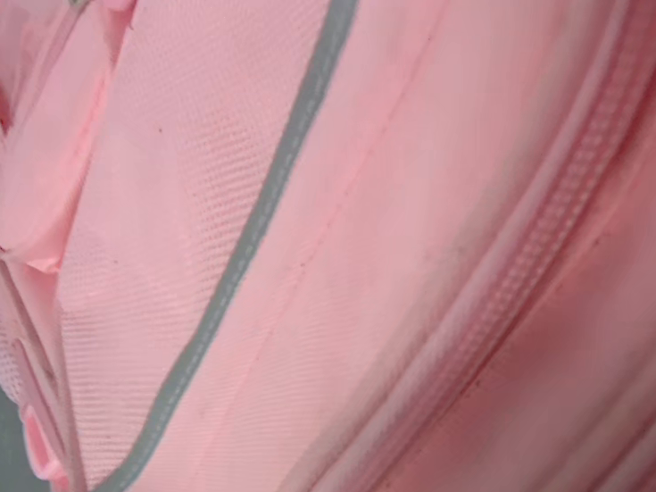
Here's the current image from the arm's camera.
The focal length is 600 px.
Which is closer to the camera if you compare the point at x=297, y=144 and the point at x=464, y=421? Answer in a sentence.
Of the two, the point at x=297, y=144 and the point at x=464, y=421, the one nearest the camera is the point at x=464, y=421.
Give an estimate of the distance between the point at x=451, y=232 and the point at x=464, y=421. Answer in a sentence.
The straight-line distance between the point at x=451, y=232 and the point at x=464, y=421 is 2.6 centimeters.
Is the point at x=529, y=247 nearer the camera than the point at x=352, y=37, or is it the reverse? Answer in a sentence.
From the camera's viewpoint, the closer of the point at x=529, y=247 and the point at x=352, y=37 is the point at x=529, y=247.
